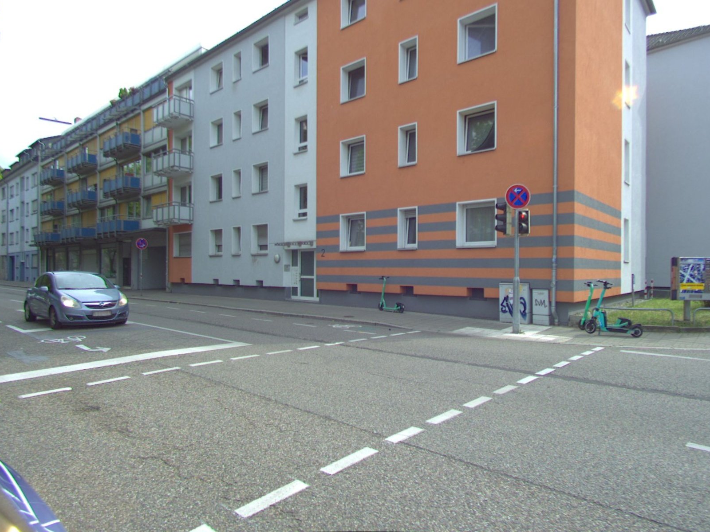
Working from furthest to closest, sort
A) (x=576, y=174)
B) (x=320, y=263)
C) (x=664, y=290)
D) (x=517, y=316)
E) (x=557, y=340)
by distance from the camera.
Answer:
(x=664, y=290), (x=320, y=263), (x=517, y=316), (x=576, y=174), (x=557, y=340)

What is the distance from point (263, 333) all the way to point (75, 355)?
403 centimetres

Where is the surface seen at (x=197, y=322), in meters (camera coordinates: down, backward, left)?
(1.64, -13.32, 4.69)

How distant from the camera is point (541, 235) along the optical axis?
11.7 m

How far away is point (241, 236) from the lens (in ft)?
69.4

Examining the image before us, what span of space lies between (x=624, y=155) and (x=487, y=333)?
9.59 m

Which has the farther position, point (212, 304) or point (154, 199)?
point (154, 199)

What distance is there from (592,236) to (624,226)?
4.39 meters

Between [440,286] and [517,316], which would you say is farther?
[440,286]

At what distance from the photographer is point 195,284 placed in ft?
79.1

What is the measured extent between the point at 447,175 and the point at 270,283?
31.5 ft

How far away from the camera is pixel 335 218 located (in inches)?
667

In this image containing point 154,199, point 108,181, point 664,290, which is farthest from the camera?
point 108,181

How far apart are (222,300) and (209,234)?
365 cm

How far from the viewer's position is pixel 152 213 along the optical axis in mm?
25146

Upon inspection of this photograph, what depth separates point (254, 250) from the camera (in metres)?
20.8

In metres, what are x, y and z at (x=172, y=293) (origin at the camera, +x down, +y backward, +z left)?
(1.55, -26.31, 10.72)

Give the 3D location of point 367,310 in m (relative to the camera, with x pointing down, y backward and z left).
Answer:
(1.54, -15.65, -0.46)

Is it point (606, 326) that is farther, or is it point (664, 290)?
point (664, 290)

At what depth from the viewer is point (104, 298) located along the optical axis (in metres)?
11.5

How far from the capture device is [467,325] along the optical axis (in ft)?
39.7

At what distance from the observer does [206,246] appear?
923 inches

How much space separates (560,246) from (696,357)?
4.36 meters
